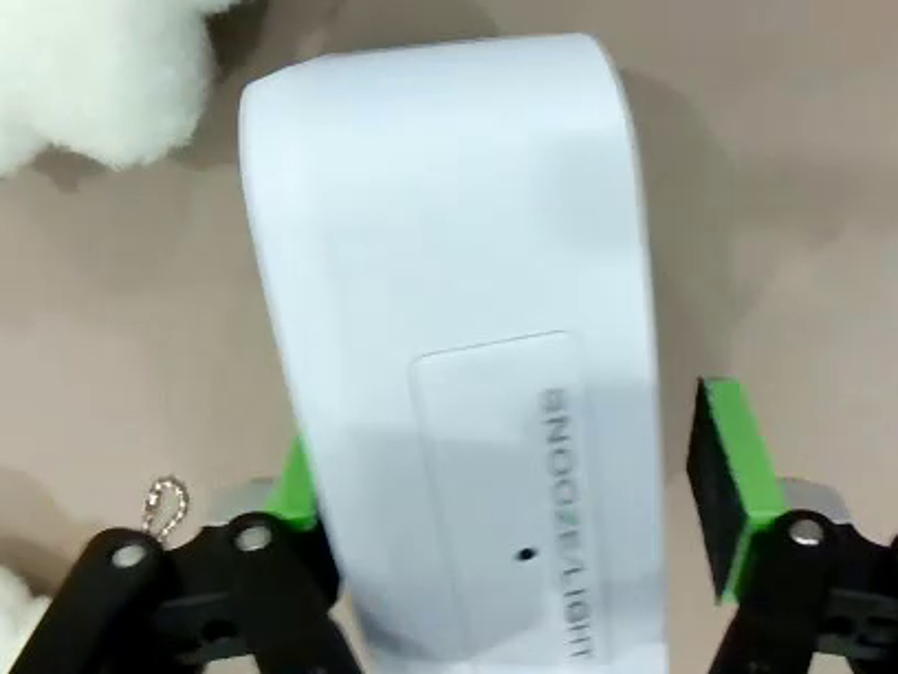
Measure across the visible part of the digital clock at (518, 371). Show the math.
Actual size ≈ 4.8 cm
Edges: (290, 395), (657, 358)
Size in pixels = √((657 - 290)² + (395 - 358)²) = 369 px
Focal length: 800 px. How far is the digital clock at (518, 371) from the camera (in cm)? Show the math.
Depth = focal length · actual size / size in pixels = 800 · 4.8 / 369 = 10.4 cm
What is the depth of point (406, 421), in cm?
10.1
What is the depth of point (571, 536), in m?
0.108
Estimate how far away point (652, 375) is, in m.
0.103
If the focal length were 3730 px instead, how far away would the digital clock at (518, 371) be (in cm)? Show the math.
Depth = focal length · actual size / size in pixels = 3730 · 4.8 / 369 = 48.5 cm
